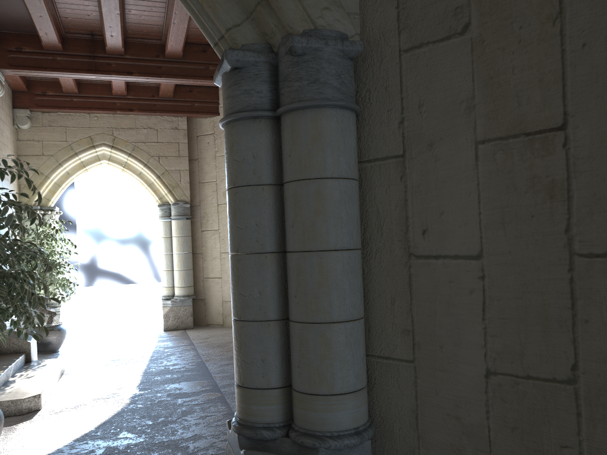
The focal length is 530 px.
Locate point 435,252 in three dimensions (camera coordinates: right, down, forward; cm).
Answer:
(42, 0, 166)

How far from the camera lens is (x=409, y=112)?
1.71 meters

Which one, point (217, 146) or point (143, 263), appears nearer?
point (217, 146)

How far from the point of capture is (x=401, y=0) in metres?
1.71

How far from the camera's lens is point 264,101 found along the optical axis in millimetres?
1778

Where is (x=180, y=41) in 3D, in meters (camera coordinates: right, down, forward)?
(-1.22, -2.08, 5.20)

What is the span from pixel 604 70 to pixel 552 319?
650mm

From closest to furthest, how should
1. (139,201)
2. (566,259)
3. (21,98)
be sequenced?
1. (566,259)
2. (21,98)
3. (139,201)

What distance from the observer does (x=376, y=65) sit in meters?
1.79

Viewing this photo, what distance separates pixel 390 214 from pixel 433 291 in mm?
297

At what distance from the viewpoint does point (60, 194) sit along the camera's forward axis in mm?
6992

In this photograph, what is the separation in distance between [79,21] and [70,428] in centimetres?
383

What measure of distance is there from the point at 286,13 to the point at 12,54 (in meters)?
4.64

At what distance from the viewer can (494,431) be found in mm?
1547

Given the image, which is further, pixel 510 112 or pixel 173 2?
pixel 173 2

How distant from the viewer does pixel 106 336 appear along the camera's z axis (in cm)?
689

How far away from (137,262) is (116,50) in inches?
167

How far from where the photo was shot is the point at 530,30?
4.70ft

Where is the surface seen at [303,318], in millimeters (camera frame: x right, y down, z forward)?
(-1, 217, 1709)

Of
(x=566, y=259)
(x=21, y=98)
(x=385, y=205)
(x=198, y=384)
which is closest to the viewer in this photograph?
(x=566, y=259)

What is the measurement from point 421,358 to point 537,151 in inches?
28.5

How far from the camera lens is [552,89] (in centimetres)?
140
